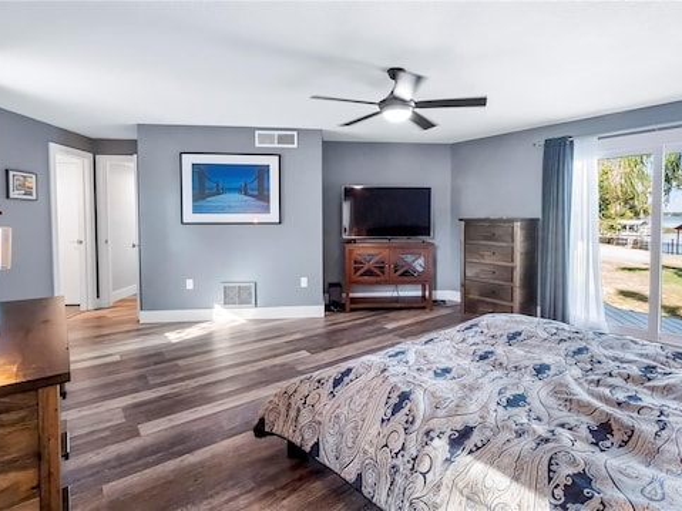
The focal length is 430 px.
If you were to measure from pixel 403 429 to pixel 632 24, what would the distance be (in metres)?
2.44

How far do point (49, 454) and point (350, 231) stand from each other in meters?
4.62

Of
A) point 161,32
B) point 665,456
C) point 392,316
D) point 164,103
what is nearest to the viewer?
point 665,456

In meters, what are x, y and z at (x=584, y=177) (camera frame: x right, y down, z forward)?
(2.55, -0.82, 4.32)

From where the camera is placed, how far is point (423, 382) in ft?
5.80

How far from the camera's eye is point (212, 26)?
244cm

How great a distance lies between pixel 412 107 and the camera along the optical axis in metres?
3.09

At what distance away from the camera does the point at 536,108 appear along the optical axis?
404 centimetres

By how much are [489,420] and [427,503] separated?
0.33 metres

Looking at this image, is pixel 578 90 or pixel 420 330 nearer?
pixel 578 90

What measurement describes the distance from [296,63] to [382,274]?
3100 mm

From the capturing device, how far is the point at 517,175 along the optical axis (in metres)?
5.15

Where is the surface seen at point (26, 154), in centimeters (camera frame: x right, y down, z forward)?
(-326, -105, 478)

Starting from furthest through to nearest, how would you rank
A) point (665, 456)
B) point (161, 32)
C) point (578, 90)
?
1. point (578, 90)
2. point (161, 32)
3. point (665, 456)

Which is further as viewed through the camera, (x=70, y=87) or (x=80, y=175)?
(x=80, y=175)

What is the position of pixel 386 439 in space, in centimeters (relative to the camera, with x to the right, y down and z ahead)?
(17, 68, 158)

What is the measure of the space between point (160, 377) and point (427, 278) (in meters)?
3.35

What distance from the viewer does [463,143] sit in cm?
582

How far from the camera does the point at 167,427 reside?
2.59m

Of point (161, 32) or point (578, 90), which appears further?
point (578, 90)

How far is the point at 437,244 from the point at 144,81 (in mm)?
4158

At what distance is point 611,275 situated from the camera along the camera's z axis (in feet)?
14.4

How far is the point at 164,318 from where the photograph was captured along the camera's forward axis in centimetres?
515
